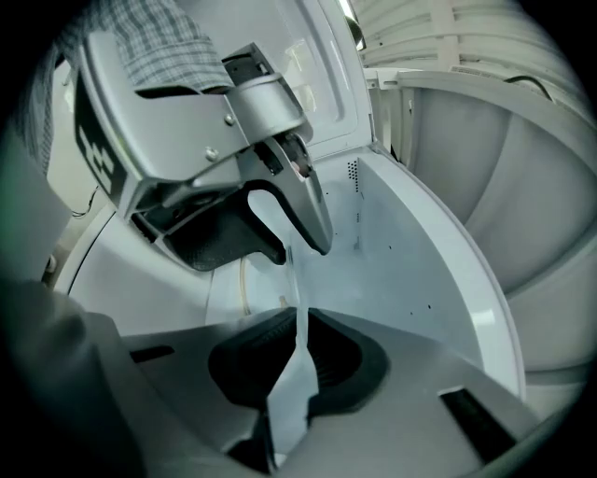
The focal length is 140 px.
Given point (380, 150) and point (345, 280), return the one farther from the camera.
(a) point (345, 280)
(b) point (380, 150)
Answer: a
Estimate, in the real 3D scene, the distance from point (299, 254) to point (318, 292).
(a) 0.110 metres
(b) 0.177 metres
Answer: a
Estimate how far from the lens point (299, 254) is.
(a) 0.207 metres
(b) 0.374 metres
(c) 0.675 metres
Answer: b
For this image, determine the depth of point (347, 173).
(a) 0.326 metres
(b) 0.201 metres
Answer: b
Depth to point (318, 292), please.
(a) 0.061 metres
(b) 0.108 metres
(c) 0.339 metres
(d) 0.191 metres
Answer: c
